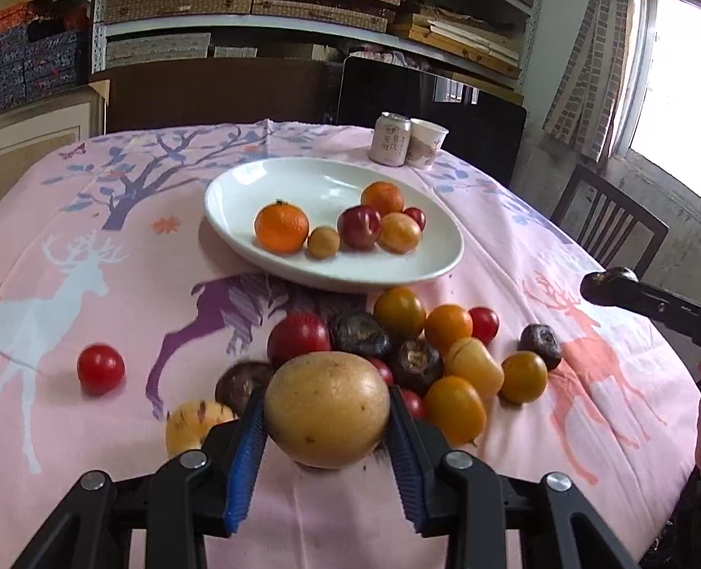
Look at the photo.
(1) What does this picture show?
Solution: A black gripper holds a round, yellowish-brown item over a table with a pile of small fruits and vegetables and a white plate of more produce.
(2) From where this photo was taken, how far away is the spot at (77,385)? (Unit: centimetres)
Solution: 15.2 centimeters.
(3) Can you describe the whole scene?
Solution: A table is covered with a pink cloth printed with deer and trees, and on it are a white plate of fruit, a loose pile of colorful produce, a can and a cup. In the foreground, a gripper with two black jaws holds a round, tan item. Behind the table are shelves with boxes, a dark screen-like panel, a chair and a bright window with a curtain.
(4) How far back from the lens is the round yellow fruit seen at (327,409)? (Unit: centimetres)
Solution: 9.1 centimeters.
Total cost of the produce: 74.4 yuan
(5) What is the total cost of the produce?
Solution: 74.4 yuan
